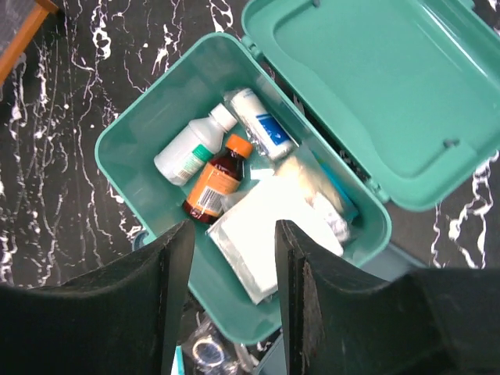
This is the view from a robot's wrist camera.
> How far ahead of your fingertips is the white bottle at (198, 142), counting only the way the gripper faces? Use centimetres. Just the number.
16.6
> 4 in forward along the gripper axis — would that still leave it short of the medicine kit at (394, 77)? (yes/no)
Yes.
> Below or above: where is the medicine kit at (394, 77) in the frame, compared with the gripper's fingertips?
Above.
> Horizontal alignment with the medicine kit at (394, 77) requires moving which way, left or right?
right
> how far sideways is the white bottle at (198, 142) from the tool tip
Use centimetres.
4.4 left
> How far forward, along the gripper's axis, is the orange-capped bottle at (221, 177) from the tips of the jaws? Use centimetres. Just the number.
13.5
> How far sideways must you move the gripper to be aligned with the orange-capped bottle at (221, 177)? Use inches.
0.8 left
